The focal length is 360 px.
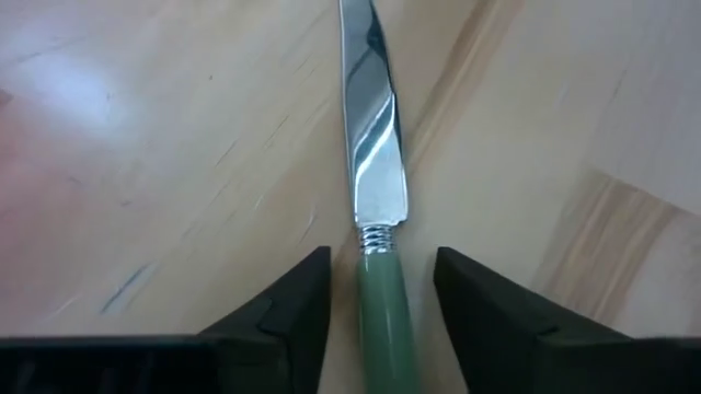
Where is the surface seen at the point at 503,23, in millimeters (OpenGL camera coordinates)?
(53, 63, -124)

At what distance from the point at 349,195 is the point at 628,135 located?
0.089 m

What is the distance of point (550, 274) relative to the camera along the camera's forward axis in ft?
0.324

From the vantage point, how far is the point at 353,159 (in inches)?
3.99

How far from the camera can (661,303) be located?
9.5 centimetres

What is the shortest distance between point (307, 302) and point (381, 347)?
2.8 cm

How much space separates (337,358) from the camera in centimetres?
9.1

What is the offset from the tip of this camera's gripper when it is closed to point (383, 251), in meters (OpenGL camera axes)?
(-0.002, 0.006, 0.015)

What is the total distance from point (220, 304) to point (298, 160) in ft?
0.159

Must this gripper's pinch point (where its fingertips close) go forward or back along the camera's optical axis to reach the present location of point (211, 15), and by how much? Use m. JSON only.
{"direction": "forward", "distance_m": 0.022}

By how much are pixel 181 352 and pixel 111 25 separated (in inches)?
5.79

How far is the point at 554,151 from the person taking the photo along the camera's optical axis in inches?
4.31

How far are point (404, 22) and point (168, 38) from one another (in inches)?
3.41

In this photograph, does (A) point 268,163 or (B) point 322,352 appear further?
(A) point 268,163

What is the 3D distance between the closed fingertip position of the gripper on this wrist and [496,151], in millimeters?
49

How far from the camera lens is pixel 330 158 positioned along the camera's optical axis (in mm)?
109

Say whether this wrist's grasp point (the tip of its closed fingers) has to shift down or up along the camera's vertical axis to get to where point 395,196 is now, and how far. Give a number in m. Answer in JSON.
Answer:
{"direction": "up", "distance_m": 0.020}

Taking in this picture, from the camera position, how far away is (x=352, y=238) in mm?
100

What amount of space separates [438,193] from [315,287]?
50 mm

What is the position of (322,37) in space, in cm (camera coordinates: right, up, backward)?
(-1.1, 5.8, -12.6)

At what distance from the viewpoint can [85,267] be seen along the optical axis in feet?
0.346

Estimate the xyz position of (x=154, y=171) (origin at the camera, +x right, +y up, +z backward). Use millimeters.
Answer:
(-64, 9, -114)

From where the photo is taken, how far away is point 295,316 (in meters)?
0.064

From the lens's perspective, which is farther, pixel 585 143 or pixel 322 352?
pixel 585 143

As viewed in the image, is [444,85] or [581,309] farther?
[444,85]
